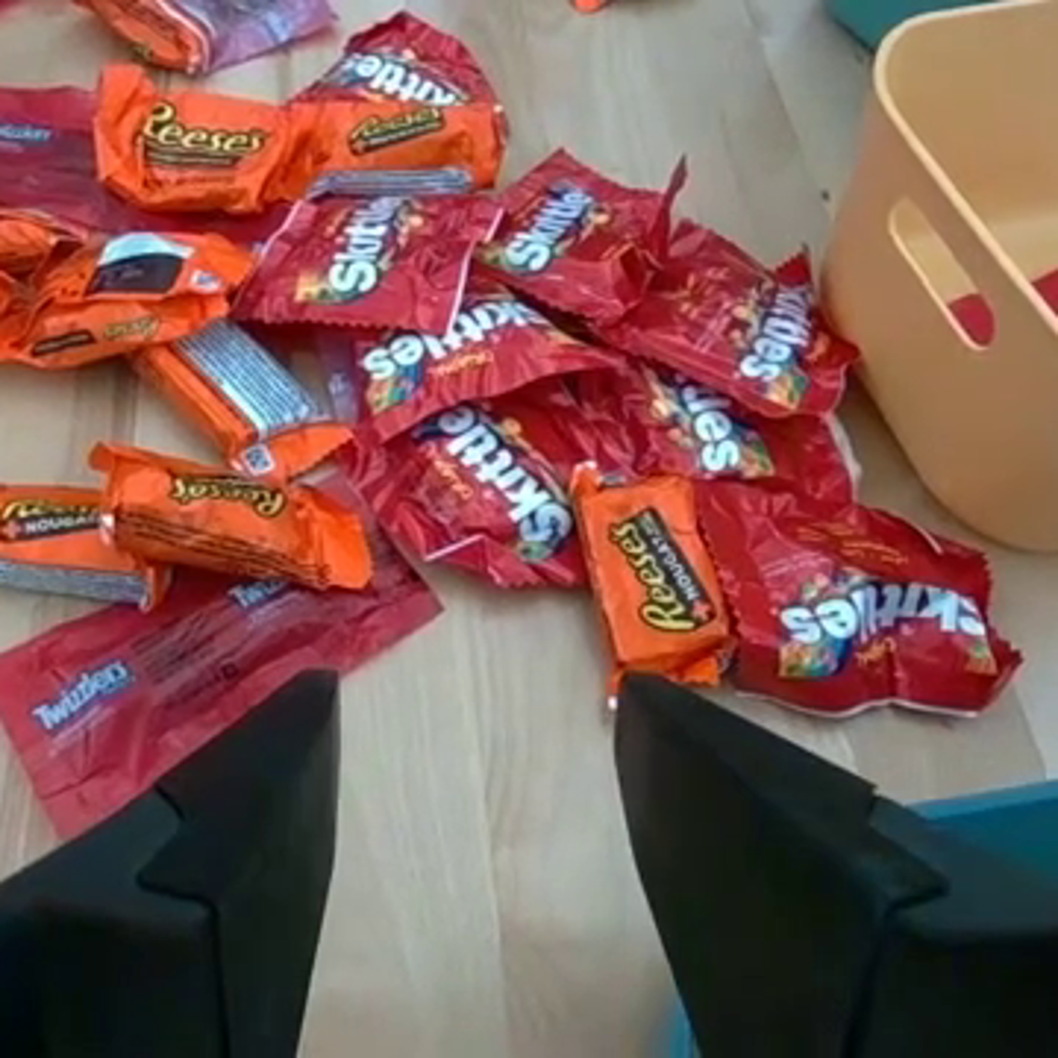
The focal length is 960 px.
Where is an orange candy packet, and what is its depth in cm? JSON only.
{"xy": [207, 518], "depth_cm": 23.9}
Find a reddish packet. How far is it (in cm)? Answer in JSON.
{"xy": [853, 589], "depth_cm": 24.1}
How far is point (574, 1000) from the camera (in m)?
0.211
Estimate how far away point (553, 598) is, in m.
0.260
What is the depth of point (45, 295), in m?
0.279
